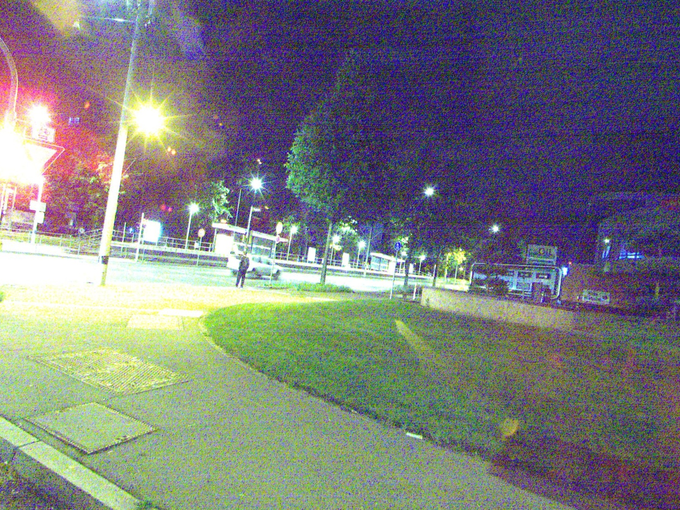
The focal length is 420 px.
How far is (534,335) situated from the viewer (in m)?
6.60

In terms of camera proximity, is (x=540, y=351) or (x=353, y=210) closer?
(x=540, y=351)

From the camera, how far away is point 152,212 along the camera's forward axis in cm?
6988

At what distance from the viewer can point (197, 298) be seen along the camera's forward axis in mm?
12214

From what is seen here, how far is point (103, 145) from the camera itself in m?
45.1

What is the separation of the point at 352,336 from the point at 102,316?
4.83m

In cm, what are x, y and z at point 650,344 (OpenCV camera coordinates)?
(524, 146, 738)

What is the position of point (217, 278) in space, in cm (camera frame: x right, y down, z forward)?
(-737, 135, 2470)

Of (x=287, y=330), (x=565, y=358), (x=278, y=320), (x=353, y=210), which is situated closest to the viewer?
(x=565, y=358)

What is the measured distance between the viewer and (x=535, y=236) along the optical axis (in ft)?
266

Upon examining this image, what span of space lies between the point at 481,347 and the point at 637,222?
52464 mm

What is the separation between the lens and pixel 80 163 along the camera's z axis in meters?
42.3

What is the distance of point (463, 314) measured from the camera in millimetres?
8091

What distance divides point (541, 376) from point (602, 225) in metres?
60.5

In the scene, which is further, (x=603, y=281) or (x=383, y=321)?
(x=603, y=281)

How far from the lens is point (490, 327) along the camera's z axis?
22.7 feet

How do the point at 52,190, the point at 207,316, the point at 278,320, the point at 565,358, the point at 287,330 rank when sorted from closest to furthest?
the point at 565,358 → the point at 287,330 → the point at 278,320 → the point at 207,316 → the point at 52,190

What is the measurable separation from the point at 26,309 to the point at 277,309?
4940mm

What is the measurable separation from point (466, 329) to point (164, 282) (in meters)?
15.3

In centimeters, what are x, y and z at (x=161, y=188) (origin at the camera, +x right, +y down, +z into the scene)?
(-2676, -956, 6148)

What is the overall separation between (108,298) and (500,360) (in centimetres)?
897

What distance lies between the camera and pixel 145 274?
2020cm

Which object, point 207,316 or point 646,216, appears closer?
point 207,316
